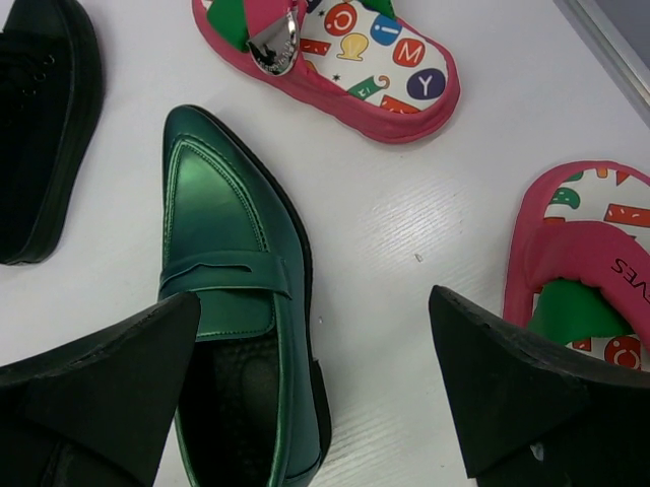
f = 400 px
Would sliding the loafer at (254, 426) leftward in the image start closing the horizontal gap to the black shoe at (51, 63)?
Yes
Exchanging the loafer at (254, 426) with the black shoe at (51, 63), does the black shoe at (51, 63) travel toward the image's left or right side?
Right
